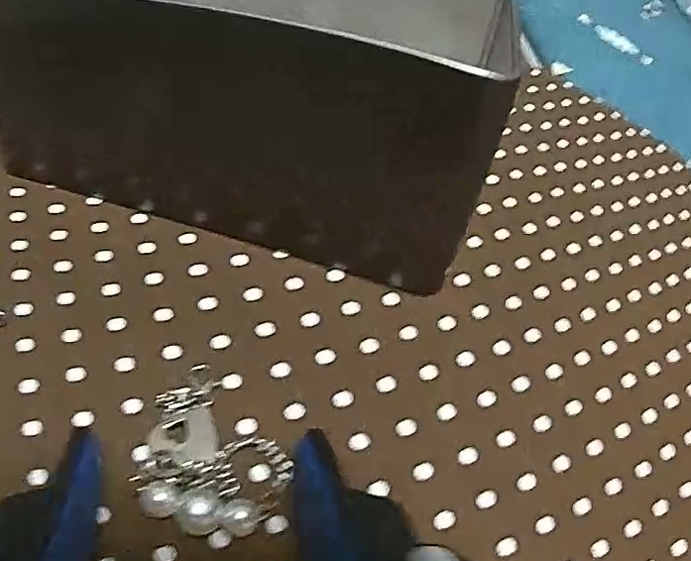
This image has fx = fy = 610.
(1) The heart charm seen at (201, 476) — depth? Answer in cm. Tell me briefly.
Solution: Around 12.1 cm.
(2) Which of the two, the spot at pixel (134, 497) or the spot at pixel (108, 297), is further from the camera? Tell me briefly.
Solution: I think the spot at pixel (108, 297).
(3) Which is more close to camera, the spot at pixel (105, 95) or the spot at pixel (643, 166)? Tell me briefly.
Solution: Looks like the spot at pixel (105, 95).
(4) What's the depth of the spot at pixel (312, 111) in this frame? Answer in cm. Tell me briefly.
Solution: It's 13.3 cm away.
